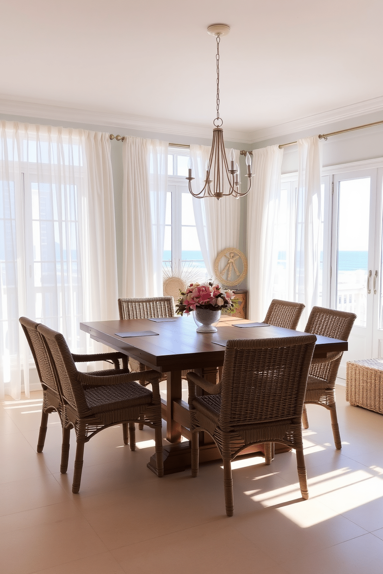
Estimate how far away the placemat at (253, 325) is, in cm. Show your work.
Edge pixels: (232, 326), (270, 323)
Physical size ≈ 28.3 cm
Apparent size = √((270 - 232)² + (326 - 323)²) = 38 px
Focal length ≈ 510 px
Distance = focal length × physical size / apparent size = 510 × 28.3 / 38 = 379.8 cm
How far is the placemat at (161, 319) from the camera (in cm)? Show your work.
Edge pixels: (148, 319), (178, 318)
Physical size ≈ 24.7 cm
Apparent size = √((178 - 148)² + (319 - 318)²) = 30 px
Distance = focal length × physical size / apparent size = 510 × 24.7 / 30 = 419.9 cm
